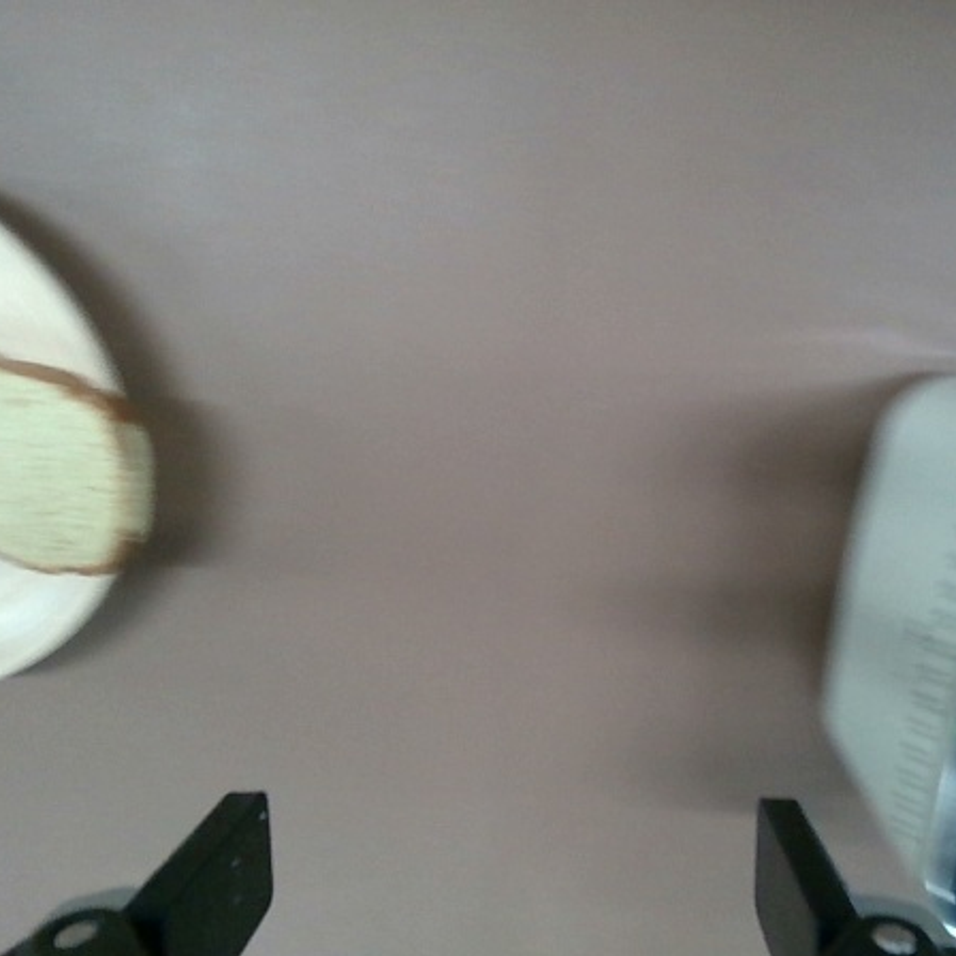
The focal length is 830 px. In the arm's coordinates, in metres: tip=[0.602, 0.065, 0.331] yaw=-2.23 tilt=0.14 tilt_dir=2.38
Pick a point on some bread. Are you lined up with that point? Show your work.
Bread: pixel (30, 457)
Spot straight below the gripper: (558, 477)
Error right in the image ≈ -0.278 m
Error up in the image ≈ 0.024 m
Image right, in the arm's axes = (cos(yaw), sin(yaw)) = (cos(-2.23), sin(-2.23)) = (-0.612, -0.790)
Image up, in the arm's axes = (-sin(yaw), cos(yaw)) = (0.790, -0.612)
Move = error right · image right + error up · image up = -0.278 · (-0.612, -0.790) + 0.024 · (0.790, -0.612) = (0.189, 0.205) m
Target = tip + move = (0.602, 0.065) + (0.189, 0.205) = (0.791, 0.270) m
Length of the move = √(0.189² + 0.205²) = 0.279 m
Lined up (within 0.02 m)? 0.279 ≥ 0.02, so no
